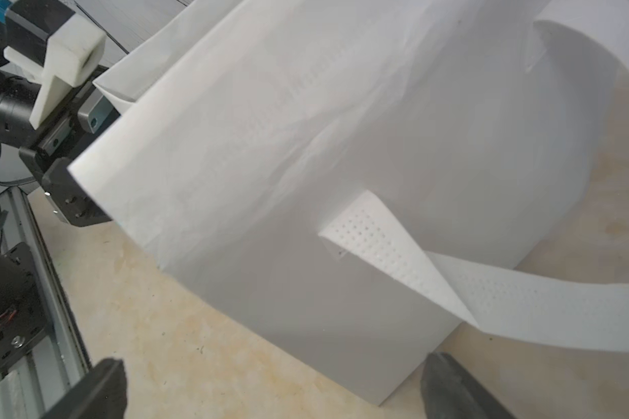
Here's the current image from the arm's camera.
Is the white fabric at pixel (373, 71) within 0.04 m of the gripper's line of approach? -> nope
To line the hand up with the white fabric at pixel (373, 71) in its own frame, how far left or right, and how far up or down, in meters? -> right: 0.031 m / up: 0.065 m
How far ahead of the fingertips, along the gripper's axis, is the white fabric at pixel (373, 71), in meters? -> 0.045 m
